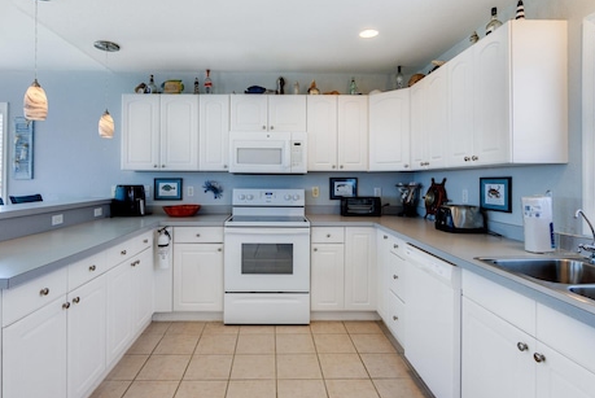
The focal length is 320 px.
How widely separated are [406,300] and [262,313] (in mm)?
1235

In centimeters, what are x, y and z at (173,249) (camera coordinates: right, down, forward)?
(-112, 44, 283)

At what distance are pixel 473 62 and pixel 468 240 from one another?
1.09 m

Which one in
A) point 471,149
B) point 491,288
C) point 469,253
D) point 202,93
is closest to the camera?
point 491,288

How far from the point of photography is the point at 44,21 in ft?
6.93

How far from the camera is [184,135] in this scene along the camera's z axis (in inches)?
123

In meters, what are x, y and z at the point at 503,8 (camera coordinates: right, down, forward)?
(1.34, -1.25, 2.13)

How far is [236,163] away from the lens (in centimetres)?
308

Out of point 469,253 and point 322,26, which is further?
point 322,26

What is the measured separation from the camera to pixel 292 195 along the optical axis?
11.0ft

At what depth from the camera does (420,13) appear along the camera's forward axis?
2178 mm

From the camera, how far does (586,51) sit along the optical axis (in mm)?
1628

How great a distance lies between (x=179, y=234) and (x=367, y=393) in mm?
1870

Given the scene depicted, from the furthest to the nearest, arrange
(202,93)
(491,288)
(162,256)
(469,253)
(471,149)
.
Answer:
(202,93) > (162,256) > (471,149) > (469,253) > (491,288)

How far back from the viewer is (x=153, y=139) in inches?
122

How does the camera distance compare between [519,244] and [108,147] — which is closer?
[519,244]

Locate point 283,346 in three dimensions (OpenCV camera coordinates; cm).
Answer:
(-12, 112, 254)

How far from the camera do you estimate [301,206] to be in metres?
3.34

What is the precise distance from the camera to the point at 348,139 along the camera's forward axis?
129 inches

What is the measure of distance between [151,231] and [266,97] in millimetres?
1662

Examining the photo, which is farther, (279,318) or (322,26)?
(279,318)

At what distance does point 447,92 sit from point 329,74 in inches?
58.4

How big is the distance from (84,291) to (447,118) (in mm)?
2560
